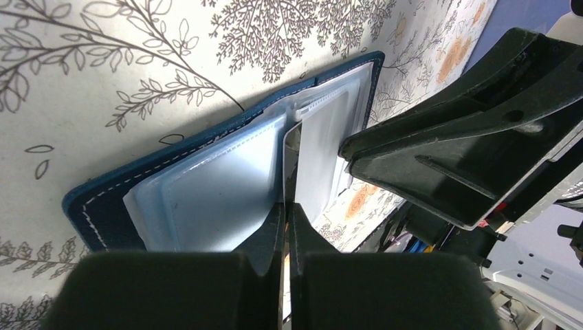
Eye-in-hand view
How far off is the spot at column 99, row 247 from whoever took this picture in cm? 8.7 centimetres
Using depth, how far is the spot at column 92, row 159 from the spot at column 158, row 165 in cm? 1.7 centimetres
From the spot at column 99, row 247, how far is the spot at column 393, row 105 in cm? 21.5 centimetres
